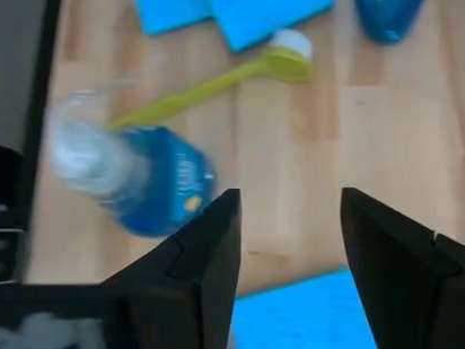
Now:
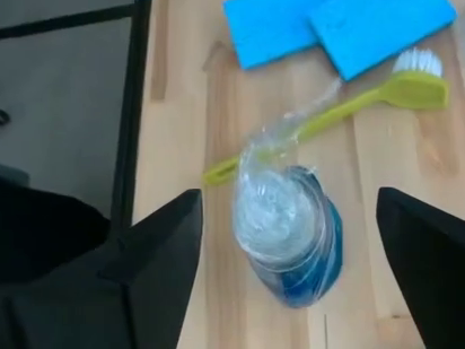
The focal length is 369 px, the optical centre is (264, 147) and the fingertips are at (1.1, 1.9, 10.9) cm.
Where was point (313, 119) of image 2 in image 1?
[202, 85]
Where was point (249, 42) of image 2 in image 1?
[153, 10]
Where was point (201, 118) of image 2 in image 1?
[107, 77]
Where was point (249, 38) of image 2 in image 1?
[153, 7]
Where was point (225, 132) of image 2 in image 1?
[127, 93]
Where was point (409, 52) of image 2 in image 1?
[284, 32]
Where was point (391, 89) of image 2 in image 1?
[267, 63]
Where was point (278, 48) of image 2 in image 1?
[178, 17]
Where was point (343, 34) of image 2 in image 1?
[232, 10]
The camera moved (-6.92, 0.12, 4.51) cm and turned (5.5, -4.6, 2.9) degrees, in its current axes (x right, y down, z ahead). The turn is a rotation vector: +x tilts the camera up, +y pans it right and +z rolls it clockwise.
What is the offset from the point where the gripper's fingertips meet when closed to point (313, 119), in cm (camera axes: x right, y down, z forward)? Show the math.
Same point in image 1: (202, 85)
Lens distortion: small
With the camera's turn undone = (202, 85) rotated by (-5.5, 4.6, -2.9) degrees = (231, 124)
Shift in x = 231 - 313 = -82 px
Pixels from centre = 231 - 264 = -33 px
Depth = (focal length * move right - pixels from centre * move ahead) / shift = (369 * (-6.92) - (-33) * 4.51) / (-82) = (-2553.48 - (-148.83)) / (-82) = -2404.65 / (-82) = 29.3 cm
Right of the camera = (x - centre x) * depth / focal length = (313 - 264) * 29.3 / 369 = 3.9 cm
Down from the camera = (y - centre y) * depth / focal length = (119 - 147) * 29.3 / 369 = -2.2 cm
Offset = (right, down, depth) - fingertips = (3.9, -2.2, 29.3) - (1.1, 1.9, 10.9) = (2.8, -4.1, 18.4) cm
Between the fingers? no
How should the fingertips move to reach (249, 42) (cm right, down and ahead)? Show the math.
Same point in image 1: (153, 10)
Lens distortion: small
With the camera's turn undone = (153, 10) rotated by (-5.5, 4.6, -2.9) degrees = (182, 56)
Shift in x = 182 - 249 = -67 px
Pixels from centre = 182 - 264 = -82 px
Depth = (focal length * move right - pixels from centre * move ahead) / shift = (369 * (-6.92) - (-82) * 4.51) / (-67) = (-2553.48 - (-369.82)) / (-67) = -2183.66 / (-67) = 32.6 cm
Right of the camera = (x - centre x) * depth / focal length = (249 - 264) * 32.6 / 369 = -1.3 cm
Down from the camera = (y - centre y) * depth / focal length = (42 - 147) * 32.6 / 369 = -9.3 cm
Offset = (right, down, depth) - fingertips = (-1.3, -9.3, 32.6) - (1.1, 1.9, 10.9) = (-2.4, -11.2, 21.7) cm
Between the fingers? no
